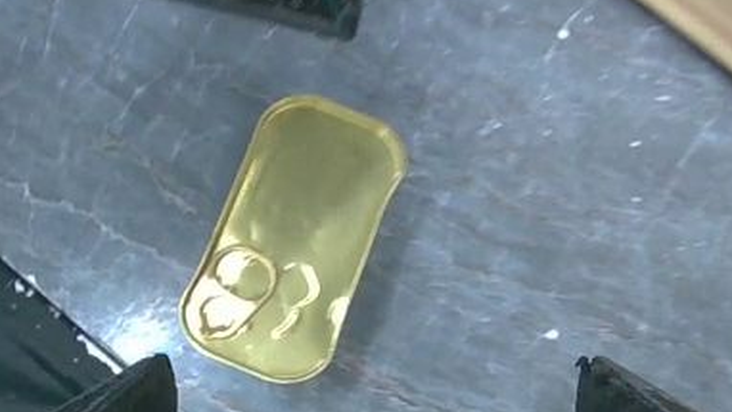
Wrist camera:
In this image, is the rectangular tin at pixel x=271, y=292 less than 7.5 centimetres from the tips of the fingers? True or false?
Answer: false
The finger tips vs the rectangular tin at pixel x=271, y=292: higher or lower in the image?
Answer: lower
